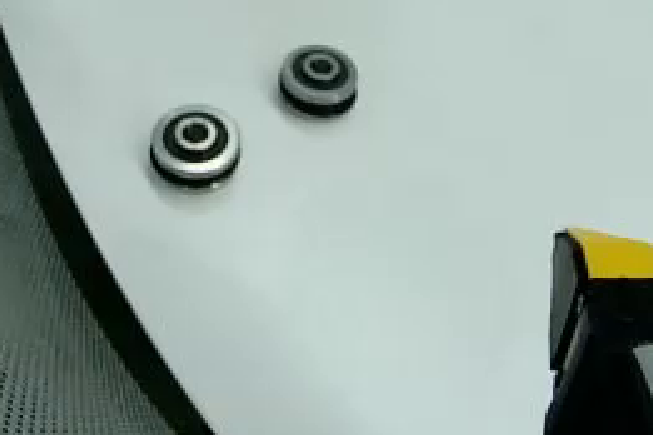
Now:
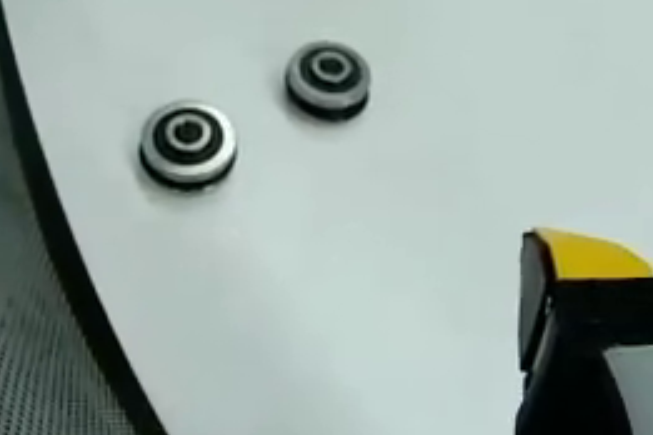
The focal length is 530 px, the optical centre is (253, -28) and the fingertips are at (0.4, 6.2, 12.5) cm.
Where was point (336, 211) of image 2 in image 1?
[337, 201]
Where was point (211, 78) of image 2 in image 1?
[207, 81]
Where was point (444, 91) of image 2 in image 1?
[427, 87]
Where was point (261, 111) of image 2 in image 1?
[258, 110]
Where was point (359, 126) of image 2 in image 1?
[350, 121]
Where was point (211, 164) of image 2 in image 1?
[218, 162]
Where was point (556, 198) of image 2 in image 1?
[546, 187]
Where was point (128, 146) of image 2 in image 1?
[140, 147]
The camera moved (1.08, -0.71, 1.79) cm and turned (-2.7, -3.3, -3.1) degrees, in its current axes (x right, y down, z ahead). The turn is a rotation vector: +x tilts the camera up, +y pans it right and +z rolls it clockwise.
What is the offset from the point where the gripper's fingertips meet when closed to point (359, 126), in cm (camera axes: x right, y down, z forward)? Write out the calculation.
Same point in image 1: (350, 121)
Lens distortion: small
Corrected for the turn = (350, 121) rotated by (2.7, 3.3, 3.1) degrees = (373, 102)
Shift in y = 102 - 126 = -24 px
Pixels from centre = 102 - (-28) = 130 px
Depth = (focal length · move down - pixels from centre · move ahead) / shift = (530 · (-0.71) - 130 · 1.79) / (-24) = (-376.3 - 232.7) / (-24) = -609 / (-24) = 25.4 cm
Right of the camera ≈ 5.3 cm
Down from the camera ≈ 7.7 cm
From the fingertips = (right, down, depth) - fingertips = (5.3, 7.7, 25.4) - (0.4, 6.2, 12.5) = (4.9, 1.5, 12.9) cm
Between the fingers? no
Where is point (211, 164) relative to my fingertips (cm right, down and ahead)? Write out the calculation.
Same point in image 1: (218, 162)
Lens distortion: small
Corrected for the turn = (218, 162) rotated by (2.7, 3.3, 3.1) degrees = (240, 133)
Shift in y = 133 - 164 = -31 px
Pixels from centre = 133 - (-28) = 161 px
Depth = (focal length · move down - pixels from centre · move ahead) / shift = (530 · (-0.71) - 161 · 1.79) / (-31) = (-376.3 - 288.19) / (-31) = -664.49 / (-31) = 21.4 cm
Right of the camera ≈ -1.8 cm
Down from the camera ≈ 8.2 cm
From the fingertips = (right, down, depth) - fingertips = (-1.8, 8.2, 21.4) - (0.4, 6.2, 12.5) = (-2.2, 2.0, 8.9) cm
Between the fingers? no
